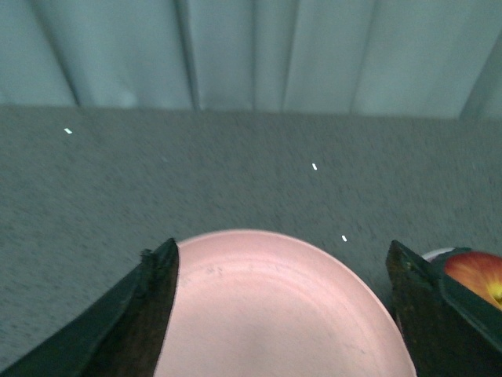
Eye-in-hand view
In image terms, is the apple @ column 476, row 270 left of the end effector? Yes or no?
No.
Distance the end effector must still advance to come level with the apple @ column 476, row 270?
~7 centimeters.
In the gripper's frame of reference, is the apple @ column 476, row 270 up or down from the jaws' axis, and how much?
Down: 8 centimeters.
